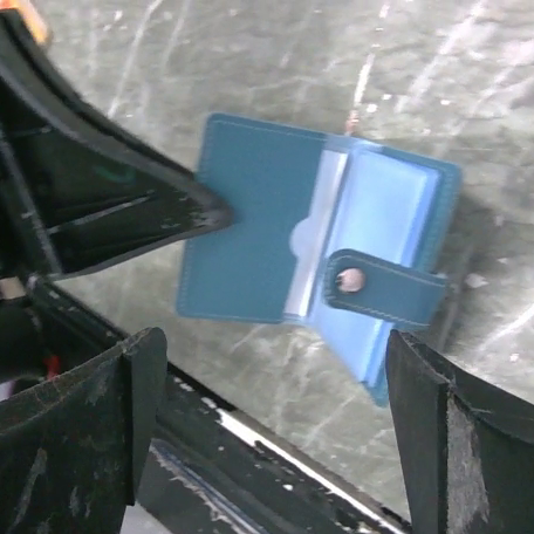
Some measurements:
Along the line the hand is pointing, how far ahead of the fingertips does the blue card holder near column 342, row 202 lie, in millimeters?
106
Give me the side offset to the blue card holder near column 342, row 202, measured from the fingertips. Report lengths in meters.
right 0.028
